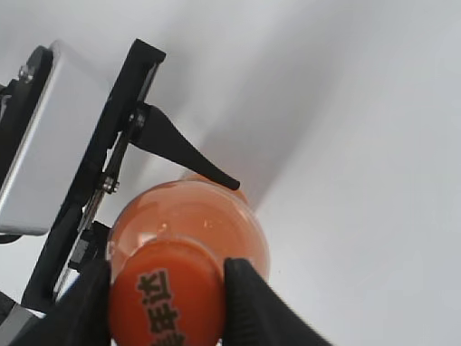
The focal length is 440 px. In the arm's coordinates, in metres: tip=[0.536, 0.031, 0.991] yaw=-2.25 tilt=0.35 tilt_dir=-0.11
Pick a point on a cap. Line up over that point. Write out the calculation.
Cap: at (167, 317)
Going straight down, the gripper lands at: (169, 293)
Error right in the image ~ 0.002 m
Error up in the image ~ 0.000 m
Image right, in the arm's axes = (cos(yaw), sin(yaw)) = (cos(-2.25), sin(-2.25)) = (-0.628, -0.778)
Image up, in the arm's axes = (-sin(yaw), cos(yaw)) = (0.778, -0.628)
Move = error right * image right + error up * image up = 0.002 * (-0.628, -0.778) + 0.000 * (0.778, -0.628) = (-0.001, -0.002) m
Goal = tip + move = (0.536, 0.031) + (-0.001, -0.002) = (0.535, 0.029) m
Distance to move = sqrt((-0.001)**2 + (-0.002)**2) = 0.002 m
Lined up already (within 0.02 m)? 0.002 < 0.02, so yes
